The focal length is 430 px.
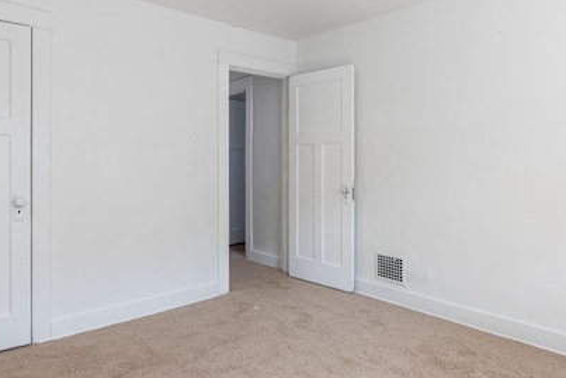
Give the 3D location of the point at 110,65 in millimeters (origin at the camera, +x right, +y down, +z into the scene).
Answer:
(-1220, -876, 2931)

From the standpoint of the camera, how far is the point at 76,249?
286cm

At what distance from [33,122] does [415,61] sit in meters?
2.72

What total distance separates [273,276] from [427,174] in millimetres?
1850

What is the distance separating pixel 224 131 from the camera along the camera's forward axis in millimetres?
3601

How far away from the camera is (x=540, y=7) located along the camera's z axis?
8.50 ft

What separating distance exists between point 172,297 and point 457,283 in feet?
7.00

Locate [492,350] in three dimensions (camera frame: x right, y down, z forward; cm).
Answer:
(127, 97, 266)

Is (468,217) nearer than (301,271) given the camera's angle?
Yes

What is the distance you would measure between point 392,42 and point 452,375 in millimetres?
2402

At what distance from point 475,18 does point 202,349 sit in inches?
111

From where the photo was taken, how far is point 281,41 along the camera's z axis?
4.02 meters

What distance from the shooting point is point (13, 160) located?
2.56 m

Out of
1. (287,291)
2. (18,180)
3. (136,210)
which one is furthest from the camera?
(287,291)

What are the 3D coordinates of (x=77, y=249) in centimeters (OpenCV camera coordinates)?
(-138, 40, 287)

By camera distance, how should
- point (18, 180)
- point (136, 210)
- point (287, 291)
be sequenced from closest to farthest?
1. point (18, 180)
2. point (136, 210)
3. point (287, 291)

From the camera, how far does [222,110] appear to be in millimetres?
3577

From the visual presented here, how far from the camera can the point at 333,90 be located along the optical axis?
12.2 ft

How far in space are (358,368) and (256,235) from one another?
2.62 m

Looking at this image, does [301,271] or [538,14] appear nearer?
[538,14]

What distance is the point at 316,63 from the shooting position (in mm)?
3975

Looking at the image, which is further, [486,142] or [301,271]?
[301,271]

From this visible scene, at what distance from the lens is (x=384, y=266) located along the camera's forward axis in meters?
3.55
